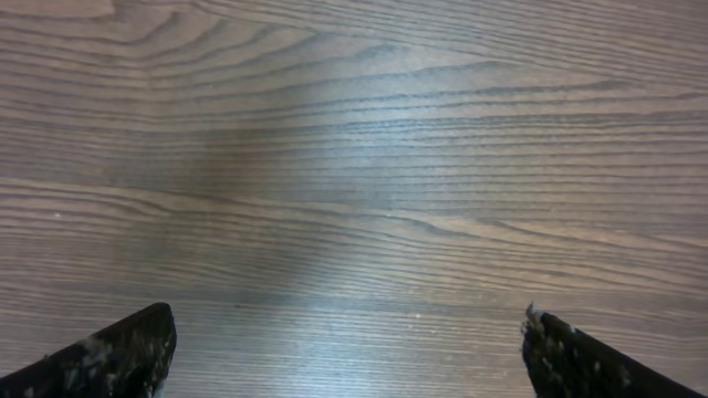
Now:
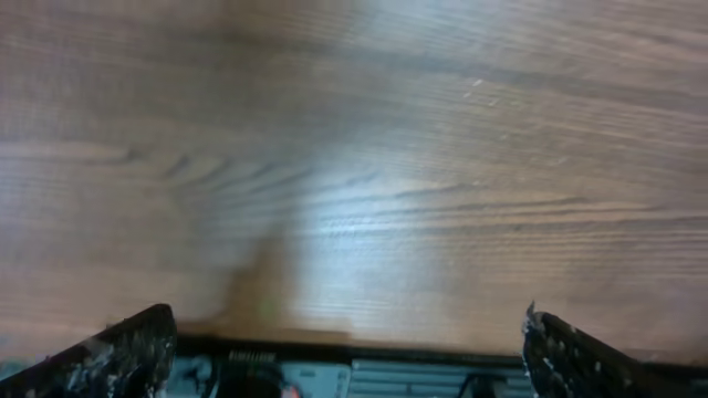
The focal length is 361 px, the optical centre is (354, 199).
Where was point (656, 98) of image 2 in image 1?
[567, 315]
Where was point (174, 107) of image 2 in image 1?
hidden
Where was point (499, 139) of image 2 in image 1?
[444, 360]
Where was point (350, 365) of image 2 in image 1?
out of view
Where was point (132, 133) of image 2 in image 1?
hidden
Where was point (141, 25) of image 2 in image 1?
[122, 290]
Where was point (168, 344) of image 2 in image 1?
on the gripper
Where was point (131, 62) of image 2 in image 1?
[107, 320]
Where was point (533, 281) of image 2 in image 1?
out of view
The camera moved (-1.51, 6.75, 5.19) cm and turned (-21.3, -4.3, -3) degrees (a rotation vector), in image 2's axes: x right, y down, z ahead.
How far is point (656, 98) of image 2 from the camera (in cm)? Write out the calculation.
Match in image 1: (567, 315)
Lens distortion: small
Without the rotation = (567, 315) rotated by (21.3, 4.3, 3) degrees = (590, 191)
Shift in y = 191 − 98 = 93 px
Pixels from centre = 191 − 199 = -8 px
Depth = (focal length × move down − pixels from centre × move ahead) ÷ shift = (361 × 6.75 − (-8) × 5.19) ÷ 93 = (2436.75 − (-41.52)) ÷ 93 = 2478.27 ÷ 93 = 26.6 cm
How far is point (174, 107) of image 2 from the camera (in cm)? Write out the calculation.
Match in image 1: hidden, so can't triangulate
Depth by eye ≈ 25.2 cm
